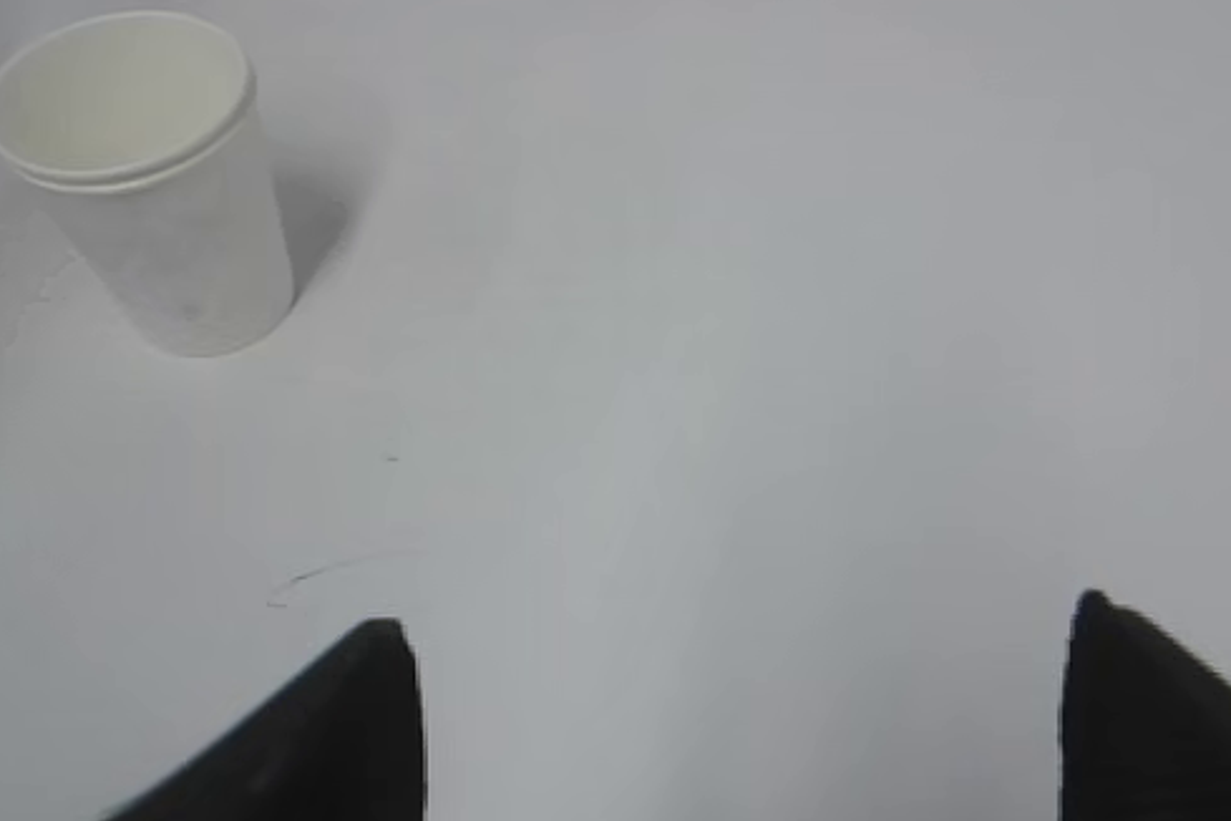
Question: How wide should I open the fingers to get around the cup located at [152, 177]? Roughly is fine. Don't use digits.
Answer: Seven centimetres.

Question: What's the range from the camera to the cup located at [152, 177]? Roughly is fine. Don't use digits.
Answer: Thirty-five centimetres.

